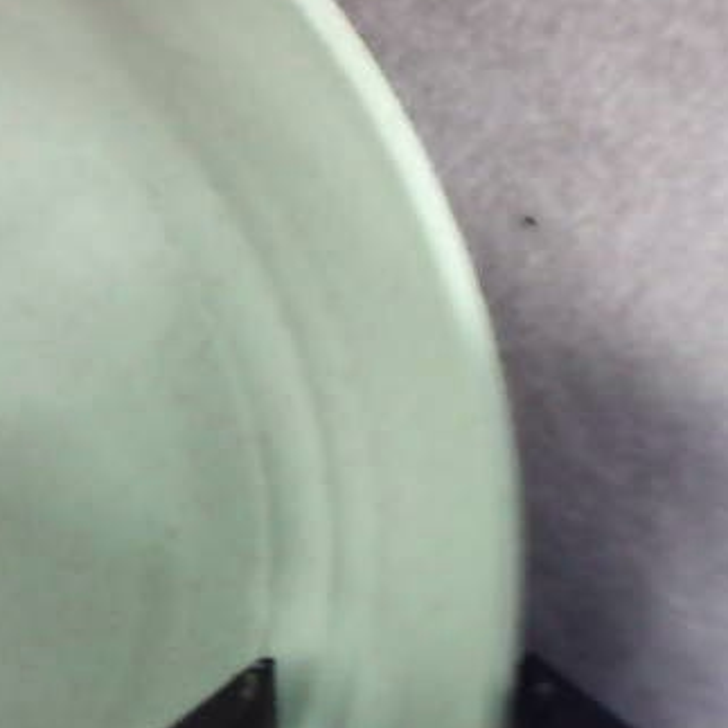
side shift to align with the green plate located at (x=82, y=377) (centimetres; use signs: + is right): -4.1
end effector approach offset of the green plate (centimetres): 1.5
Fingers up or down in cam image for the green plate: up
